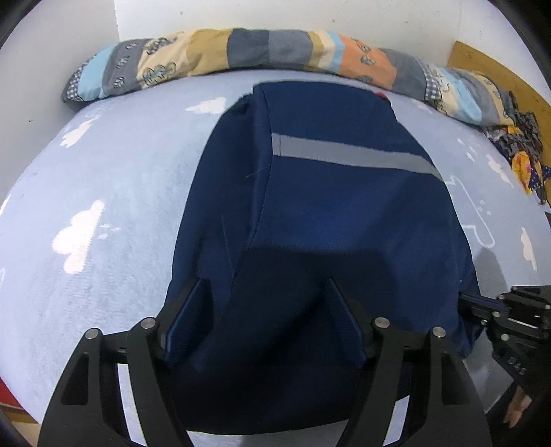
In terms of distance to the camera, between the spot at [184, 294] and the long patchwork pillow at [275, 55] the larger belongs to the long patchwork pillow at [275, 55].
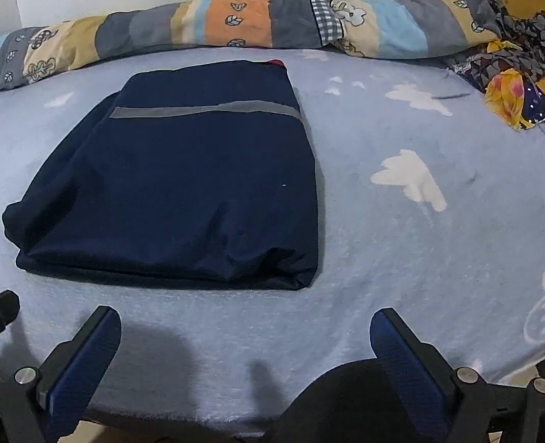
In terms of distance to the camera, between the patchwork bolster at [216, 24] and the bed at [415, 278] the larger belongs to the patchwork bolster.
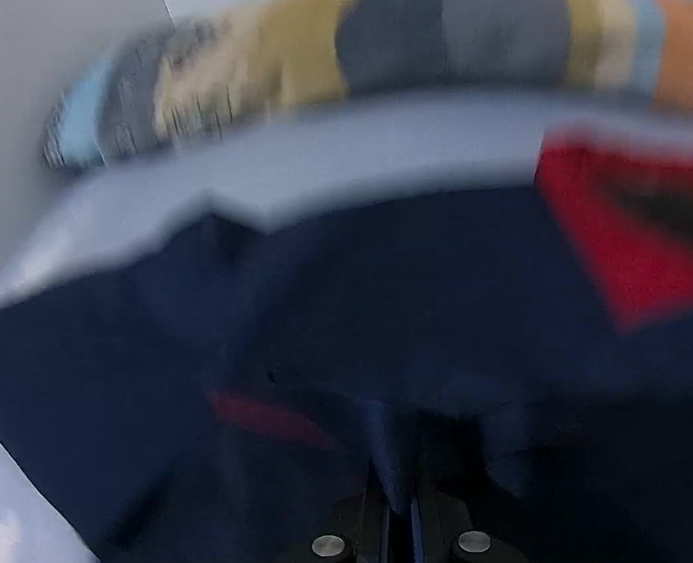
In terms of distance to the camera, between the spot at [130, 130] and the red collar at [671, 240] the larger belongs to the spot at [130, 130].
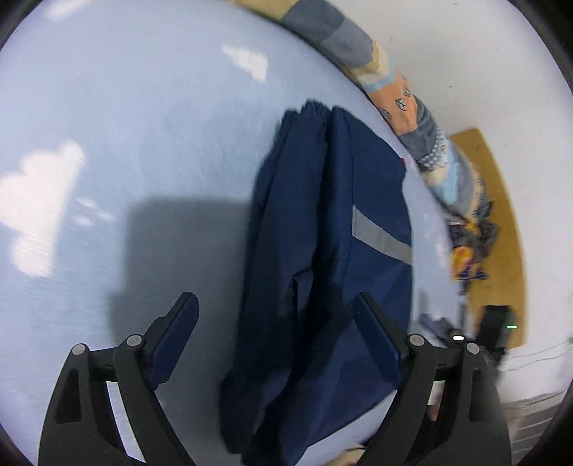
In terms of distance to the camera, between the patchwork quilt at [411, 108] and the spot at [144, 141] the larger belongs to the patchwork quilt at [411, 108].
